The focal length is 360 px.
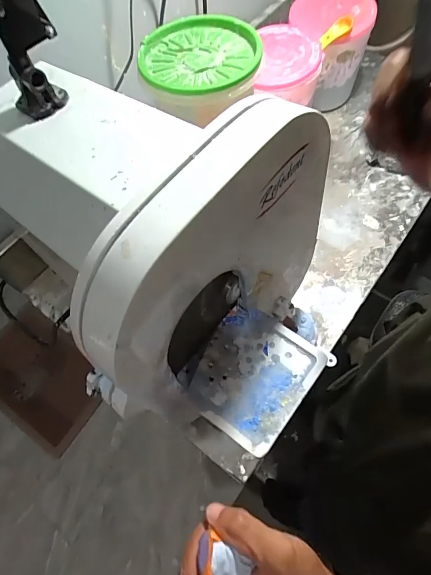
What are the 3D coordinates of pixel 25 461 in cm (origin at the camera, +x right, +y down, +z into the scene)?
(-68.0, 62.2, 127.6)

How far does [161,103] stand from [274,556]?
0.490 m

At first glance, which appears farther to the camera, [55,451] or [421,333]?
[55,451]

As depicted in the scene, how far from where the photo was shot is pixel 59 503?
1227mm

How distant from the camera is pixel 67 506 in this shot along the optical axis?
123.2 cm

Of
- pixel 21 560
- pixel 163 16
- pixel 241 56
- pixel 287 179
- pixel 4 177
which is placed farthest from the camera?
pixel 21 560

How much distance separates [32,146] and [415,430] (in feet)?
1.403

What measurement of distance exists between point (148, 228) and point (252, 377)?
21.4cm

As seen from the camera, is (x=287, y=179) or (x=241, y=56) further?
(x=241, y=56)

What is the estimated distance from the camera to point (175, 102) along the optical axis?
1.512ft

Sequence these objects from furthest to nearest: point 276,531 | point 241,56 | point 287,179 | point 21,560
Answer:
1. point 21,560
2. point 241,56
3. point 287,179
4. point 276,531

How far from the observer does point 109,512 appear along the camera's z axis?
125.5cm

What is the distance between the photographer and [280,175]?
11.46 inches

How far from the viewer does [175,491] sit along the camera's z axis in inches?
52.27

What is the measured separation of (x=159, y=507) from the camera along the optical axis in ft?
4.239

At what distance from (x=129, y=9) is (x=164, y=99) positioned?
0.590ft

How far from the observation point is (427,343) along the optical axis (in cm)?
36.1

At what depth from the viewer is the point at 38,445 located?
1336mm

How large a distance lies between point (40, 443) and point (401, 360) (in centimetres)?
139.1

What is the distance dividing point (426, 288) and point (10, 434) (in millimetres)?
1645

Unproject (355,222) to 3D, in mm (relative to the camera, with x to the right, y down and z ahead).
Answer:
(256, -118, 651)

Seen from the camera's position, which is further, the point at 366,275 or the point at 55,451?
the point at 55,451

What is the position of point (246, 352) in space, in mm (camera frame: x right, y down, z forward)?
(33, 71, 390)
